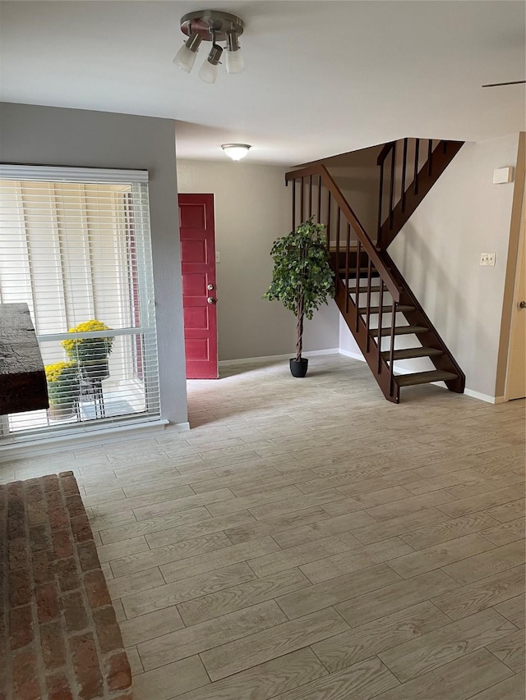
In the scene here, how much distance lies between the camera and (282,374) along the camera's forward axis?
5758 mm

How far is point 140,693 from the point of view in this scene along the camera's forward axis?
1687 mm

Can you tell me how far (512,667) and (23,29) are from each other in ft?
9.91

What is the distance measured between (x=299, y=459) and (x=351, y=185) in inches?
161

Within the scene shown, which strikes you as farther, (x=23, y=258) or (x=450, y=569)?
(x=23, y=258)

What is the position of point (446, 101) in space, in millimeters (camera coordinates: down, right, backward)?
(-1545, 1140, -3156)

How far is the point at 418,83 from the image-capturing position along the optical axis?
110 inches

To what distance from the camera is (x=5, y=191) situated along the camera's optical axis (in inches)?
130

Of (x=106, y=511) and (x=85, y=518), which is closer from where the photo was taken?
(x=85, y=518)

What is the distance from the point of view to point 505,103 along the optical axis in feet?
10.4

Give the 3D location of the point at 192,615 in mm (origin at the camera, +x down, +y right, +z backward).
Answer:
(1065, -281, -2035)

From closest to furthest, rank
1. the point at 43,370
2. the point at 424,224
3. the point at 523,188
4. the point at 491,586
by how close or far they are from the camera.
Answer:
the point at 43,370 < the point at 491,586 < the point at 523,188 < the point at 424,224

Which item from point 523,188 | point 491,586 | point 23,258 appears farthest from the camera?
point 523,188

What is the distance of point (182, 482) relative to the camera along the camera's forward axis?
317 cm

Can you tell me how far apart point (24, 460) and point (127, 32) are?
2.70m

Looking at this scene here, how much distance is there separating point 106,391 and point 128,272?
36.6 inches

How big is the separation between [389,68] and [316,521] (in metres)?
2.35

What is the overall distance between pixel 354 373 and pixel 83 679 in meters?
4.67

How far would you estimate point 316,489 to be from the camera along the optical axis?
306 centimetres

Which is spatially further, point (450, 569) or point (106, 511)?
point (106, 511)

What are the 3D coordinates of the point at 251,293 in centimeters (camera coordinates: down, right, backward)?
(-69, -13, -617)

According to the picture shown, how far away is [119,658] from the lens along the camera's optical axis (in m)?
1.45

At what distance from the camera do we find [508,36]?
213cm
